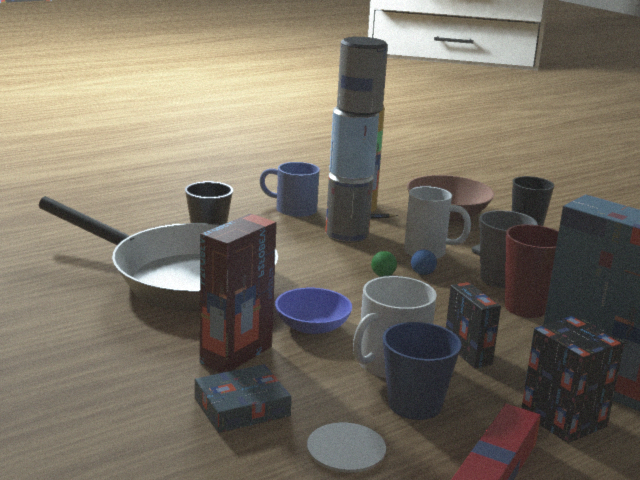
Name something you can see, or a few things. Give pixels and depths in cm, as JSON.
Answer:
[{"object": "cup", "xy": [529, 268], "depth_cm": 130.2}, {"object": "mug", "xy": [431, 221], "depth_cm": 148.7}]

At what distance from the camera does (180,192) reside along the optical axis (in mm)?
1735

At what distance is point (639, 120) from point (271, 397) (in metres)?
1.66

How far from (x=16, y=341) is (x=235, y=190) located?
2.109ft

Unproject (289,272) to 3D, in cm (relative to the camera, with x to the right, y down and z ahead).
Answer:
(-4.7, 5.0, 143.9)

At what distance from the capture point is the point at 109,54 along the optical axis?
2.77m

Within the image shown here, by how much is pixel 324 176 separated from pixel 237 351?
0.76m

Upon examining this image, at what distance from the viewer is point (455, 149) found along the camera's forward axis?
6.805ft

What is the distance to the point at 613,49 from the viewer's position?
325.8 cm

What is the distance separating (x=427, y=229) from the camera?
4.897 ft

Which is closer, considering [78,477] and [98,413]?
[78,477]

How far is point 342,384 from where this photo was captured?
1149 mm

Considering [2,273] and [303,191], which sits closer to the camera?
[2,273]

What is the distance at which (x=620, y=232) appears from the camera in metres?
1.08

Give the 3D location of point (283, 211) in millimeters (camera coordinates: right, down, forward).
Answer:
(-65, -51, 1660)

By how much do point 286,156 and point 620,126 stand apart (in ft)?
2.95

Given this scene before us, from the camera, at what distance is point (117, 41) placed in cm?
294.7

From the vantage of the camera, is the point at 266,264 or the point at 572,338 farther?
the point at 266,264
